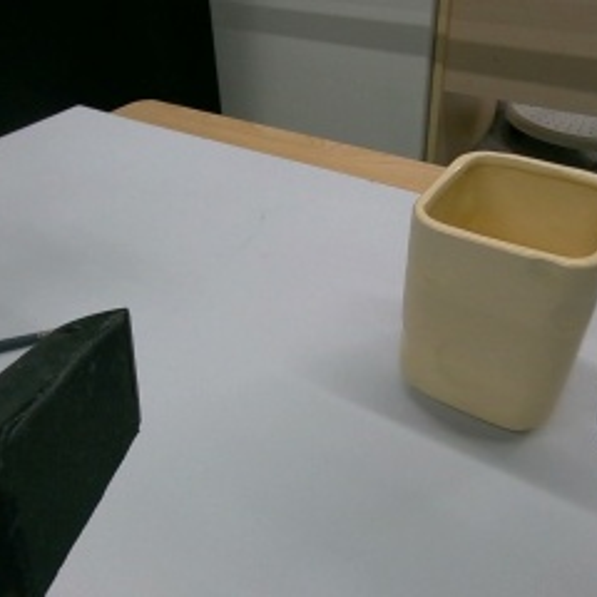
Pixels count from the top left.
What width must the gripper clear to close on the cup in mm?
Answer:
roughly 77 mm
